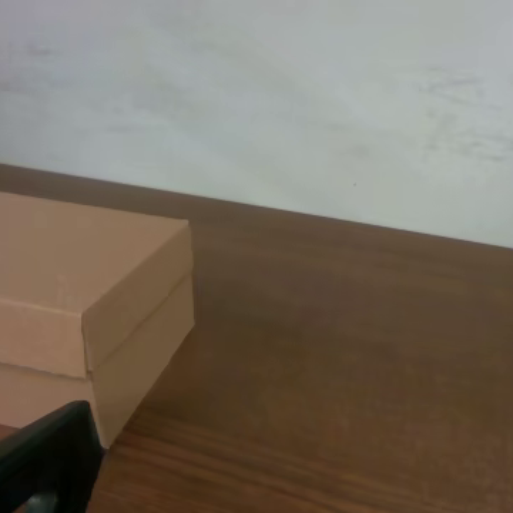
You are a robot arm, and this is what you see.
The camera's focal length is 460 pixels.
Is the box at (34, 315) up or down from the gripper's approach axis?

down

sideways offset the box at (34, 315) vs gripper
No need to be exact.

150 millimeters left

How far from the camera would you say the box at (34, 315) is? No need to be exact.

238 millimeters

